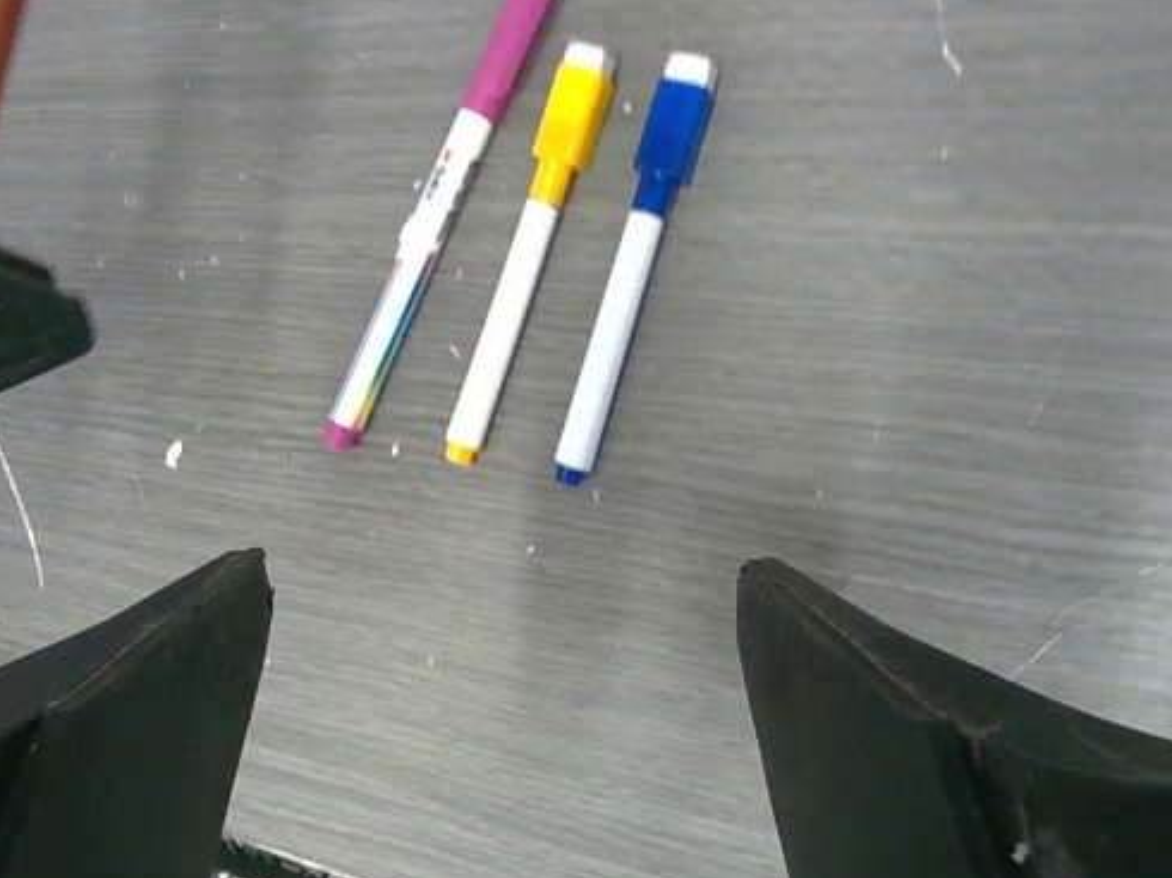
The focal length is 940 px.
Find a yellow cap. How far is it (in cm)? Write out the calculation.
Position in the image: (577, 106)
Edges: (545, 200), (596, 46)
Size in pixels = √((596 − 545)² + (200 − 46)²) = 162 px
Real size ≈ 4.0 cm
Distance = focal length × real size / size in pixels = 940 × 4.0 / 162 = 23.2 cm
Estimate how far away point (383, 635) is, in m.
0.271
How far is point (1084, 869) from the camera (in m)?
0.061
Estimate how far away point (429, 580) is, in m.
0.266
